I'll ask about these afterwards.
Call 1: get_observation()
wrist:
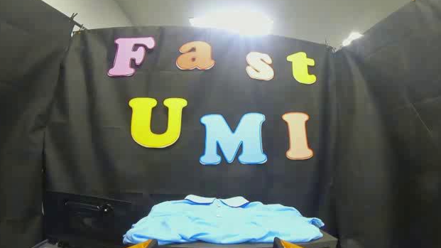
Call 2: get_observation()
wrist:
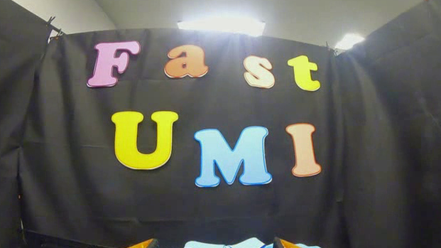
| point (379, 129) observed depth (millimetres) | 922 |
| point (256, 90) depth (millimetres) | 1190 |
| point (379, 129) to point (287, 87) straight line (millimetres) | 544 |
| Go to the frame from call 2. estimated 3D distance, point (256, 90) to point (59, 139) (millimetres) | 1028 |
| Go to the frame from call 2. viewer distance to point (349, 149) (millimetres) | 1053 |
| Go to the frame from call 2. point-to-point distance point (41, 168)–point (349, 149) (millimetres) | 1514 |
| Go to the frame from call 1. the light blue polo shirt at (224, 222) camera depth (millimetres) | 455 |
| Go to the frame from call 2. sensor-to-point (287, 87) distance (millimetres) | 1213 |
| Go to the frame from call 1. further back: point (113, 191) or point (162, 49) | point (162, 49) |
